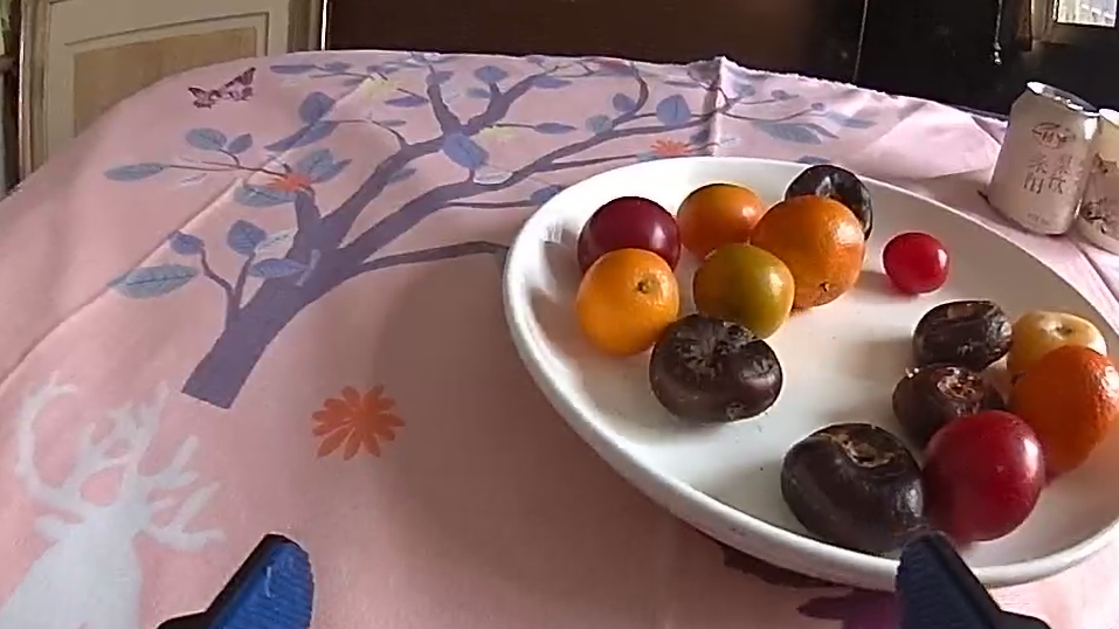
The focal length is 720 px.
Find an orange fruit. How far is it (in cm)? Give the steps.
Position in the image: (627, 289)
Opposite edges: (627, 249), (627, 356)
Size in pixels = 356 - 249 = 107 px
Actual size ~ 3.6 cm
Depth = focal length * actual size / size in pixels = 720 * 3.6 / 107 = 24.2 cm
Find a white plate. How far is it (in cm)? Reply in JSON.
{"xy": [842, 352], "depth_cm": 27.4}
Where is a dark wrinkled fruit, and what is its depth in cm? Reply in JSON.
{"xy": [848, 479], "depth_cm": 18.5}
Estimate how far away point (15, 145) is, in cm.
103.2
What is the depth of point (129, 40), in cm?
96.8
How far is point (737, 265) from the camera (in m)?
0.253
